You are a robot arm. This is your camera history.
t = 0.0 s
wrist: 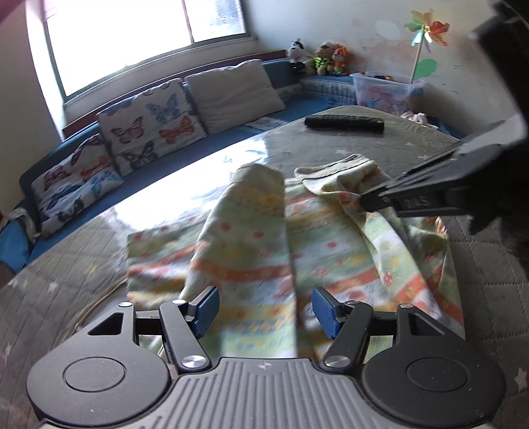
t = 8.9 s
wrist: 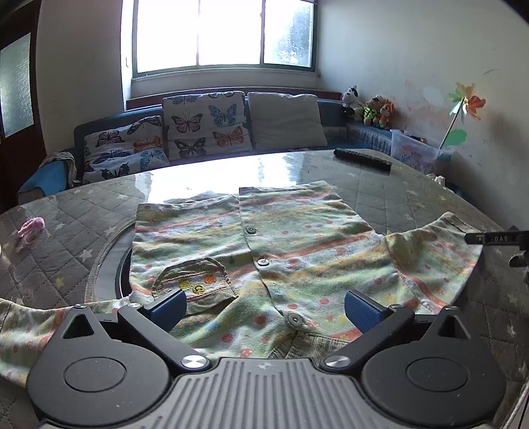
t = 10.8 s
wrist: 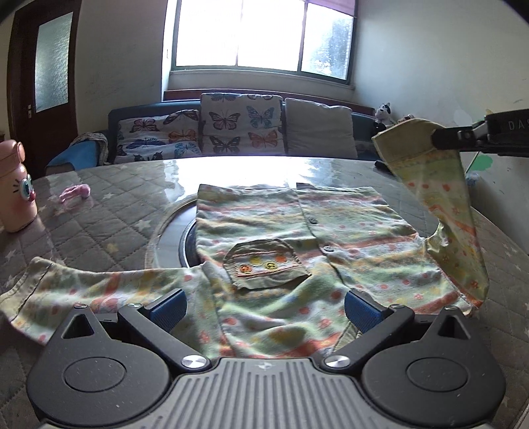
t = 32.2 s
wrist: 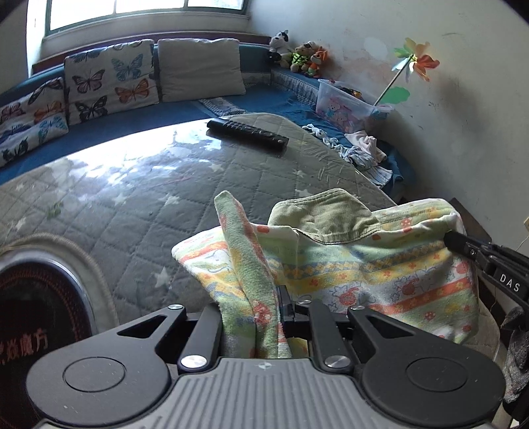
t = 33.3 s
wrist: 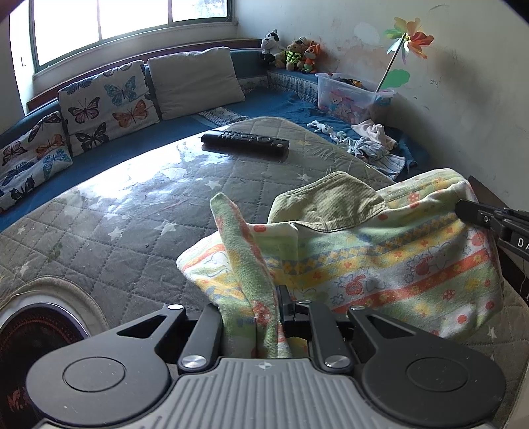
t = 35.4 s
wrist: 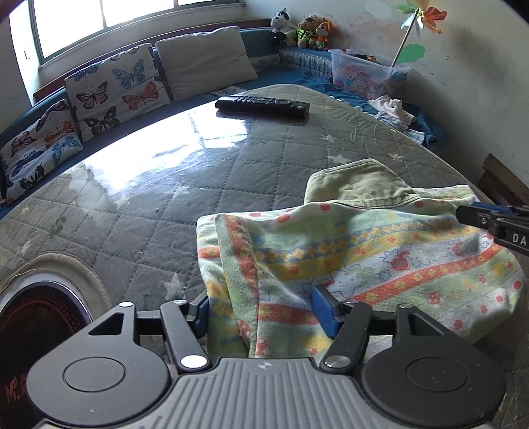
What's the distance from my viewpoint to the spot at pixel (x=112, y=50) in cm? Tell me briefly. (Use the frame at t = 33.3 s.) 140.0 centimeters, roughly.
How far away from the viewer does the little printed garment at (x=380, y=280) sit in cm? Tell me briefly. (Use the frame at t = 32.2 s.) The camera is 19.5 centimeters from the little printed garment at (x=380, y=280).
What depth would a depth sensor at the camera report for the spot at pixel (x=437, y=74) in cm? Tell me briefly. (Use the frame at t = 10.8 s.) The depth is 134.3 centimeters.
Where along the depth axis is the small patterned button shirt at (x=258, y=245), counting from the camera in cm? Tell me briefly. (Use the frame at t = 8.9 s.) About 30.6 centimeters from the camera.
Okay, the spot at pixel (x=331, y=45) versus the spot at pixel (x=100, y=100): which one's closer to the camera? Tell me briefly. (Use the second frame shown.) That's the spot at pixel (x=100, y=100).
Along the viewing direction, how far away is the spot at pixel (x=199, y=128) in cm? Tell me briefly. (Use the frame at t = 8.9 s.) Maybe 157.7 centimeters.
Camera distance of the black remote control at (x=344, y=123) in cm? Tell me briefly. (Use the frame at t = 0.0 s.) I'd estimate 43.6 centimeters.
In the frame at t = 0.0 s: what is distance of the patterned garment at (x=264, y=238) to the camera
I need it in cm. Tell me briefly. Roughly 23.2 centimeters from the viewpoint.
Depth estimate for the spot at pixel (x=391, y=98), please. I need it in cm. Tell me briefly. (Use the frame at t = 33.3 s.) About 113.9 centimeters from the camera.
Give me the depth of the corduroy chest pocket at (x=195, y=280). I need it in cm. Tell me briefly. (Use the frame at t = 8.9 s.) The corduroy chest pocket at (x=195, y=280) sits about 25.5 centimeters away.
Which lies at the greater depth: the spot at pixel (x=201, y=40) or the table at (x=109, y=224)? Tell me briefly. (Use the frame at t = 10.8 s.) The more distant is the spot at pixel (x=201, y=40).
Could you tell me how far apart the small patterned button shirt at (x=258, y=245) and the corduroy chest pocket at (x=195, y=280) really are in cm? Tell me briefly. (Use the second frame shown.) The distance is about 9.2 centimeters.
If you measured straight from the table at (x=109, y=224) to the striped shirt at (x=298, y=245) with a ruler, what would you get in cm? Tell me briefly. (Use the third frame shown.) That's roughly 26.6 centimeters.
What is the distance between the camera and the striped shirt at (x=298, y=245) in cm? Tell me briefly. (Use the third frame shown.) The depth is 30.2 centimeters.
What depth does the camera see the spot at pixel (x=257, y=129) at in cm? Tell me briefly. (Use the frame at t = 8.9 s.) I'd estimate 176.1 centimeters.
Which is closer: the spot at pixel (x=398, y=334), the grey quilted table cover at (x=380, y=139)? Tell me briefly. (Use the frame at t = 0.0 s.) The spot at pixel (x=398, y=334) is nearer the lens.
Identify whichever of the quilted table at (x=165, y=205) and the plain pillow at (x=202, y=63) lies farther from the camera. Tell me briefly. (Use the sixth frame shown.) The plain pillow, I'd say.
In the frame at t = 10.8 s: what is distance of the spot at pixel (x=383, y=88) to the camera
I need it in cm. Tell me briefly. I'd say 203.2 centimeters.
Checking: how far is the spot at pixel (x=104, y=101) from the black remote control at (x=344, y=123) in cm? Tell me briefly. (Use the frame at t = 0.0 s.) Close to 222.8 centimeters.
